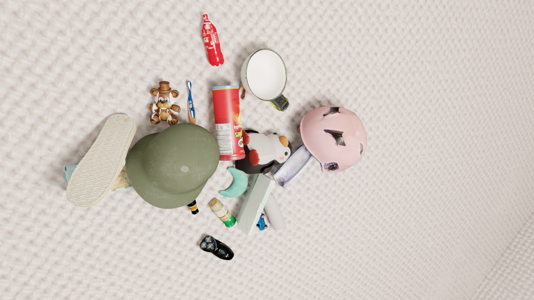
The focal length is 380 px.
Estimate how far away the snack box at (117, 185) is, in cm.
103.4
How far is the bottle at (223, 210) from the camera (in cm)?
126.2
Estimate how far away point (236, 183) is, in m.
1.242
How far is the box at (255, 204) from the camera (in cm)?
124.5
